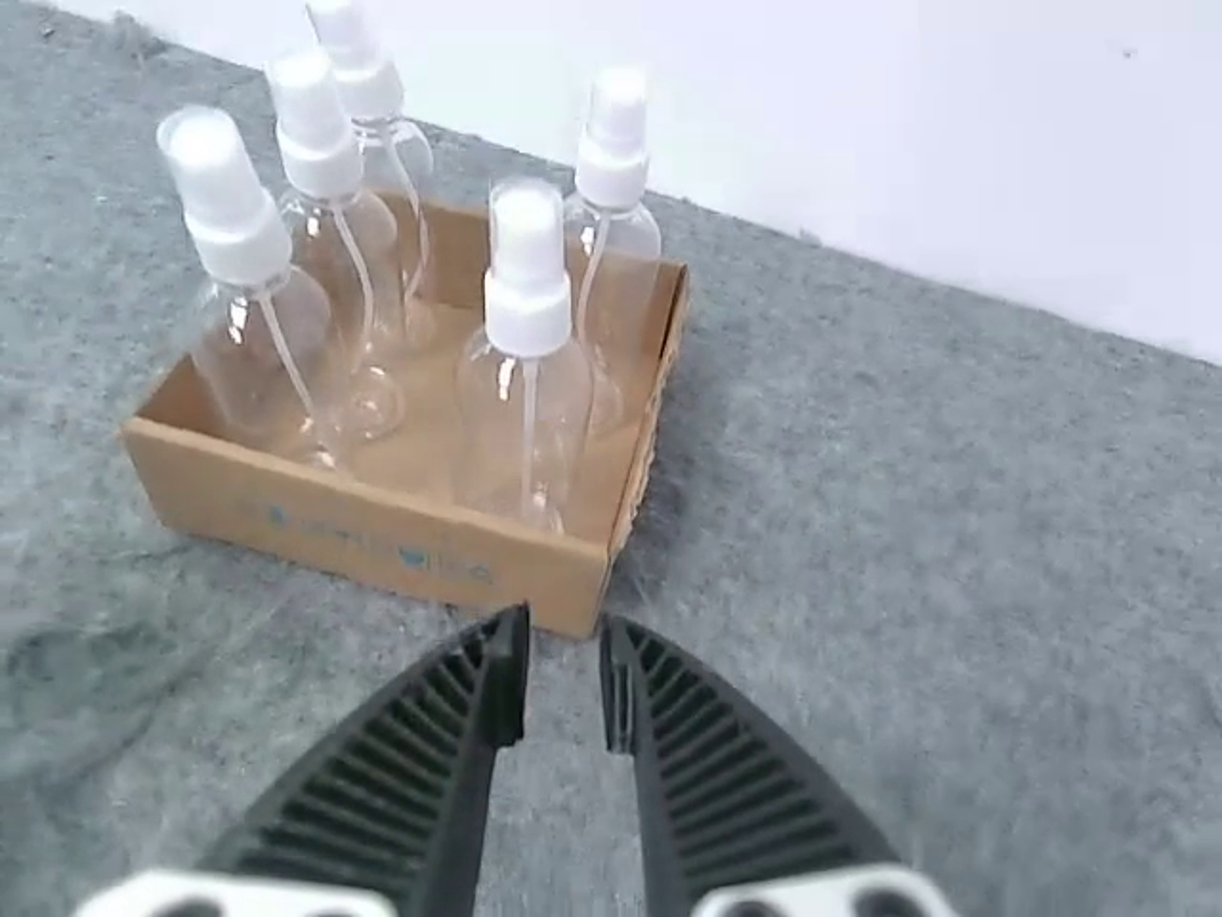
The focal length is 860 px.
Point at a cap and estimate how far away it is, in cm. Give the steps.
Position in the image: (235, 228)
Opposite edges: (183, 214), (257, 179)
Size in the image = √((257 - 183)² + (214 - 179)²) = 82 px
True size ≈ 2.1 cm
Depth = focal length · true size / size in the image = 860 · 2.1 / 82 = 22.0 cm
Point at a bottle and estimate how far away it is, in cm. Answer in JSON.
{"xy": [270, 358], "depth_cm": 26.9}
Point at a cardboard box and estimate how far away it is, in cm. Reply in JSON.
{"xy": [388, 530], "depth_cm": 25.5}
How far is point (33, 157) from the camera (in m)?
0.409
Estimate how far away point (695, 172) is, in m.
0.425
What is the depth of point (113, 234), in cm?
38.1
